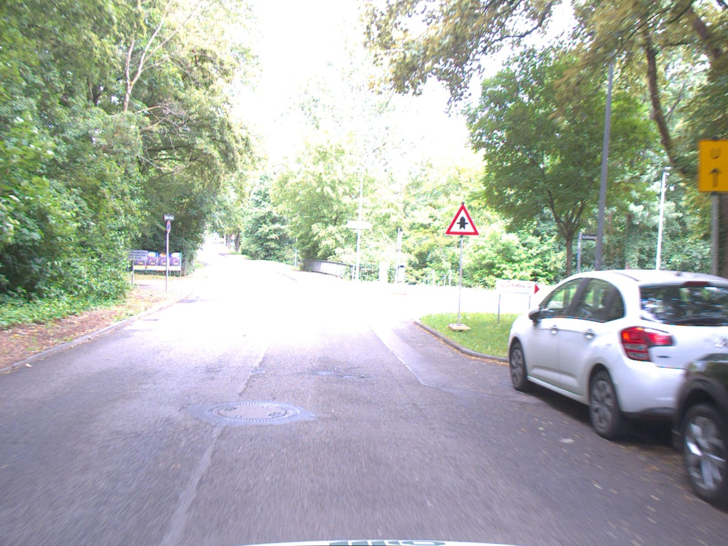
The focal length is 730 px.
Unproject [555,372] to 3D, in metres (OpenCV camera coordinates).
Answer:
(2.13, 1.05, 8.21)

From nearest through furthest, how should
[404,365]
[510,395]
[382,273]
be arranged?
[510,395]
[404,365]
[382,273]

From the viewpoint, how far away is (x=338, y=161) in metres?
58.8

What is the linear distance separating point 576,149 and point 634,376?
614 inches

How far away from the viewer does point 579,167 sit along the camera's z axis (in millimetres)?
19924

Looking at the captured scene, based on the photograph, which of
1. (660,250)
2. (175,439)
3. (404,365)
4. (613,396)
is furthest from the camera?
(660,250)

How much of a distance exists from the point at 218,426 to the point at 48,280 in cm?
1112

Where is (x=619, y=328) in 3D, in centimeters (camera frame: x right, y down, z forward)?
(236, 49, 683)

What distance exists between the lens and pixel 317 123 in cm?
6703

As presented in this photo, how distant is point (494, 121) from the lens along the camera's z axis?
20.9m

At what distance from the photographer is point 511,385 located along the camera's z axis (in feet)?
31.5

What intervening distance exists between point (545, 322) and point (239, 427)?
3.85 metres

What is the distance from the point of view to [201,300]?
26479 millimetres

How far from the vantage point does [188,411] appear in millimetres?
7331

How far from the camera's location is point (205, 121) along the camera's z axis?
2609cm

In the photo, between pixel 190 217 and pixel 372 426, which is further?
pixel 190 217

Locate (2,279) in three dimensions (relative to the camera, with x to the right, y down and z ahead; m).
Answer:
(-7.28, 0.12, 14.63)

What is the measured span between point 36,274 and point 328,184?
40.8 metres

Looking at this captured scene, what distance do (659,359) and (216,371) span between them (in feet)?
19.8

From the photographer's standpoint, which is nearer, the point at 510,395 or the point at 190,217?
the point at 510,395

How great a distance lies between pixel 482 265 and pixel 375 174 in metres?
15.6

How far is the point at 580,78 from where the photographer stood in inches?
358
